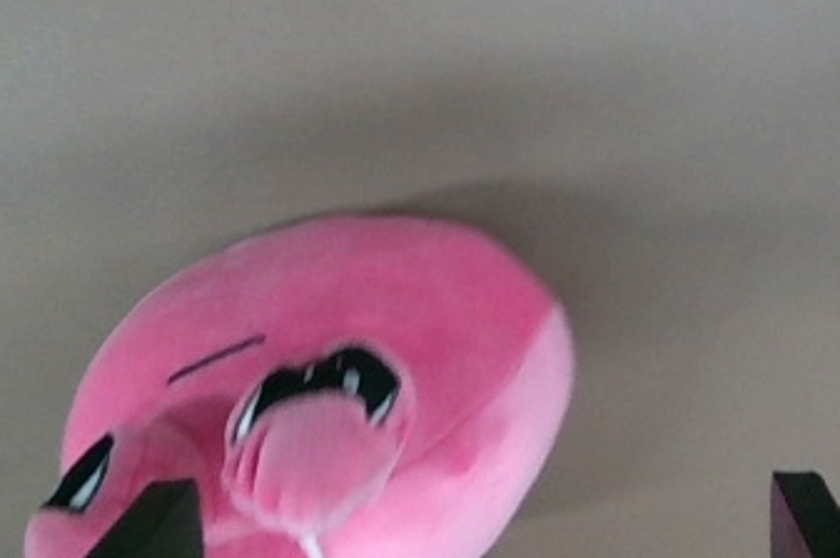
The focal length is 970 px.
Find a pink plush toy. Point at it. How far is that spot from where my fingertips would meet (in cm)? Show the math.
Where the fingertips would meet: pixel (488, 491), depth ~ 16.4 cm
Pink plush toy: pixel (355, 379), depth ~ 25.8 cm
Forward = object depth - fingertip depth = 25.8 - 16.4 = 9.4 cm
Right of the fingertips ~ -4.2 cm
Down from the fingertips ~ 0.4 cm
Straight-line distance = sqrt(forward**2 + right**2 + down**2) = sqrt(9.4**2 + (-4.2)**2 + 0.4**2) = 10.3 cm
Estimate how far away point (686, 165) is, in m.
0.411
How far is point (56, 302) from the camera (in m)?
0.433
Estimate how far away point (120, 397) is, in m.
0.292
